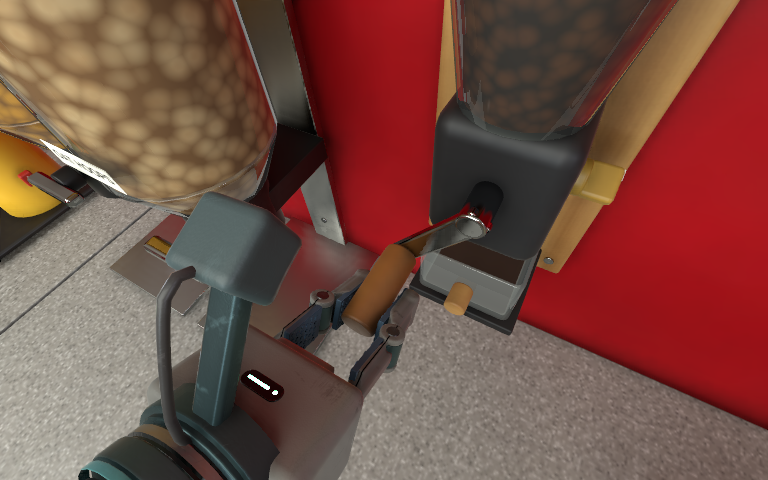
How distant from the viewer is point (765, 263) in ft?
0.882

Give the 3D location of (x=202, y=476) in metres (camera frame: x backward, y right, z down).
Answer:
(-0.105, -0.054, 0.070)

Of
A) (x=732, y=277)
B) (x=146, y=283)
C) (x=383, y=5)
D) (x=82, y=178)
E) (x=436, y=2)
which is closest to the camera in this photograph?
(x=436, y=2)

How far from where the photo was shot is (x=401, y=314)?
0.218 metres

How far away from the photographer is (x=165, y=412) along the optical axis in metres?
0.098

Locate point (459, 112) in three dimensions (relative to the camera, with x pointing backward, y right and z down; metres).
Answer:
(-0.186, 0.040, -0.067)

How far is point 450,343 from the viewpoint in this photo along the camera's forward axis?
0.487 meters

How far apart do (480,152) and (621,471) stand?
42.3cm

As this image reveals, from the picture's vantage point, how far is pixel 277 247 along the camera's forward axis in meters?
0.099

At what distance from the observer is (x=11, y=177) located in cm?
59.5

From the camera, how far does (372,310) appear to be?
8.43 inches

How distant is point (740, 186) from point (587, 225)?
0.315ft

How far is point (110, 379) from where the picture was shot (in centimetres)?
48.5

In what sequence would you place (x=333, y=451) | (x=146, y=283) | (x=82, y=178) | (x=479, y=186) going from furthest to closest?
(x=146, y=283) > (x=82, y=178) > (x=479, y=186) > (x=333, y=451)

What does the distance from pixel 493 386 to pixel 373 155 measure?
0.325 meters

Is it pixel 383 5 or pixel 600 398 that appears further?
pixel 600 398

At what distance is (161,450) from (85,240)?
0.708 m

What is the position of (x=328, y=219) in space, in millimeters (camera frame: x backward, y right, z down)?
(-544, -86, -32)

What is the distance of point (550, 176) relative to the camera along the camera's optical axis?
0.578 feet

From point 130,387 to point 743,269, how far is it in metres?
0.681

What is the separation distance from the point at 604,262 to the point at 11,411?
0.749m

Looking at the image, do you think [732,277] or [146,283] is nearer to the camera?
[732,277]

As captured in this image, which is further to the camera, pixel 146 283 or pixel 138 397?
pixel 146 283
